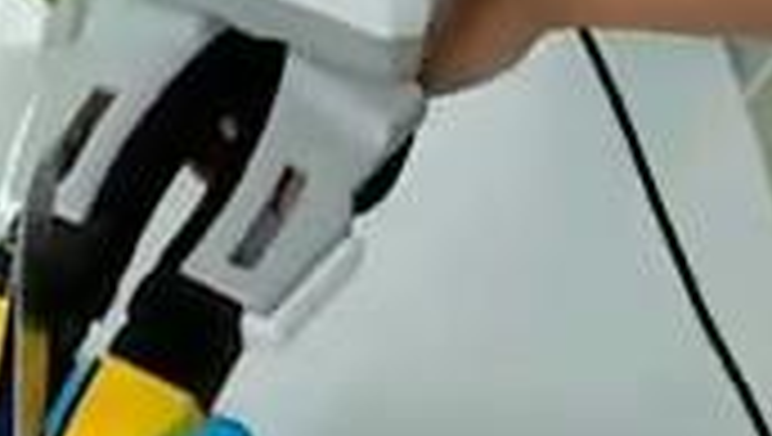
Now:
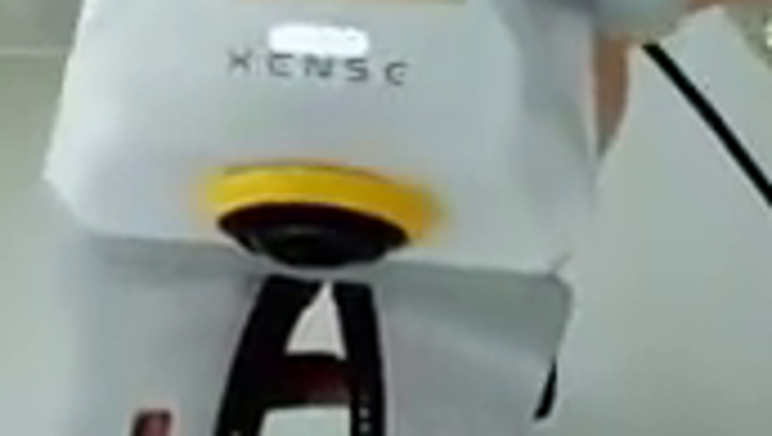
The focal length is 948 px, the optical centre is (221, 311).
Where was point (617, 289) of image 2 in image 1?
[537, 354]
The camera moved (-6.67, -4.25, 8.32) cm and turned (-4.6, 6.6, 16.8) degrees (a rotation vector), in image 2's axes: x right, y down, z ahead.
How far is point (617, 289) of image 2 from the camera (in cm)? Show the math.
In image 1: (537, 354)
Lens distortion: too large to triangulate
Depth by eye: about 36.1 cm
